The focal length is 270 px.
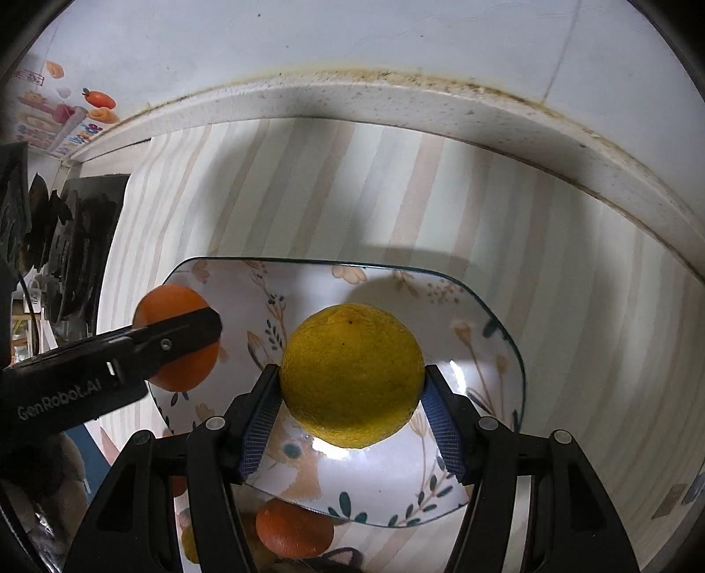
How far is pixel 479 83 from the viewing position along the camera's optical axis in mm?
104

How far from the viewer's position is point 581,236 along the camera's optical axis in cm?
12.6

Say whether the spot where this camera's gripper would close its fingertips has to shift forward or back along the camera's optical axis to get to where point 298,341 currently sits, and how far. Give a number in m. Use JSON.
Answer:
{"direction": "back", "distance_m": 0.028}

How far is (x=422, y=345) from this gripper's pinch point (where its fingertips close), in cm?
4.3

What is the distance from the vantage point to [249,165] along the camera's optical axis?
0.634 ft

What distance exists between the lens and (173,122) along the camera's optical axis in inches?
8.25

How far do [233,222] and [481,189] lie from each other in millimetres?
180

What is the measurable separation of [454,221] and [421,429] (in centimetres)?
12.5

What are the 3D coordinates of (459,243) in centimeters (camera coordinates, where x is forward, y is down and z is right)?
(15.0, -3.3, 6.4)

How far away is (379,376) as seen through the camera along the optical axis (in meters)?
0.090

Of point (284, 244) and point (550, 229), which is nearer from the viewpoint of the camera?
point (550, 229)

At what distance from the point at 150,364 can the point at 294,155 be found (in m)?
0.170

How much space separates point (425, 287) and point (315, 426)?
8.2cm

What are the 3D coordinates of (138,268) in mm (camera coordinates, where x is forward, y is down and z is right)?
(232, -34, -234)

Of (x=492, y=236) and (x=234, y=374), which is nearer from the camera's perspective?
(x=492, y=236)

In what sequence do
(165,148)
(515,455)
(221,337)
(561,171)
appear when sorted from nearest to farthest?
(515,455), (561,171), (221,337), (165,148)

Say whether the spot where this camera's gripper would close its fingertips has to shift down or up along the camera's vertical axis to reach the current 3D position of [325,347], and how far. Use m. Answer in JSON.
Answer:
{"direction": "up", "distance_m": 0.020}

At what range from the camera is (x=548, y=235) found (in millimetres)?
134

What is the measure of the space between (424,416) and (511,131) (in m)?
0.178

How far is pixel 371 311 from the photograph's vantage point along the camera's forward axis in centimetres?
10.3

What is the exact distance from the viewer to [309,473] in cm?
15.6

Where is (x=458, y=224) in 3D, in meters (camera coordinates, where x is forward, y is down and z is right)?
(0.150, -0.045, 0.064)

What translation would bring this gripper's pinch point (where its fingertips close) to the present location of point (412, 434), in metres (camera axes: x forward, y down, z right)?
(0.015, 0.043, 0.035)

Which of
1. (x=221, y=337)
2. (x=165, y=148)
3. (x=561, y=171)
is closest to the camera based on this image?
(x=561, y=171)

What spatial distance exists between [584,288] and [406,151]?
148 mm

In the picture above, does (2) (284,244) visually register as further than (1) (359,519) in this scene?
Yes

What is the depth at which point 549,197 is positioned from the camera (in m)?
0.133
